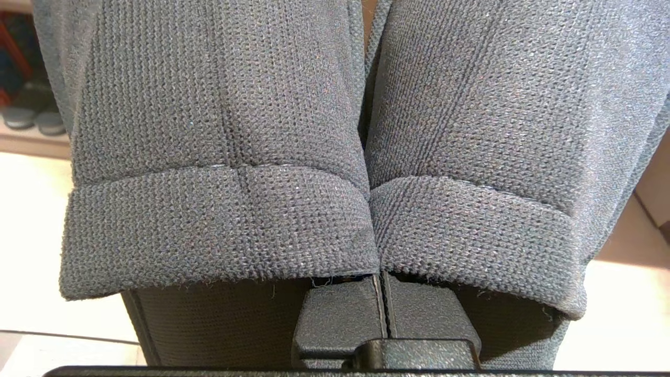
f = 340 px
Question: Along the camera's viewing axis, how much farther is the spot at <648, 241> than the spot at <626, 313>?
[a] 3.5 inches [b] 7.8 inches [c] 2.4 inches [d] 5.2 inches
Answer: d

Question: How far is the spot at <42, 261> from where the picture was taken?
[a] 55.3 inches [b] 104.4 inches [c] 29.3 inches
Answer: c

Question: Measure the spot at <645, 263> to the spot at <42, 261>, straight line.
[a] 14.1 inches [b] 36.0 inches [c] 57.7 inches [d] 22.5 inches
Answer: c

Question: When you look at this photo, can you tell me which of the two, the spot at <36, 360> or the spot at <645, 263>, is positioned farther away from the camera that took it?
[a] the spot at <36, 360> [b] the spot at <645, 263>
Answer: b

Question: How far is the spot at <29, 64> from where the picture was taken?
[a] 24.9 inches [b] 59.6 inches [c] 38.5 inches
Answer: c

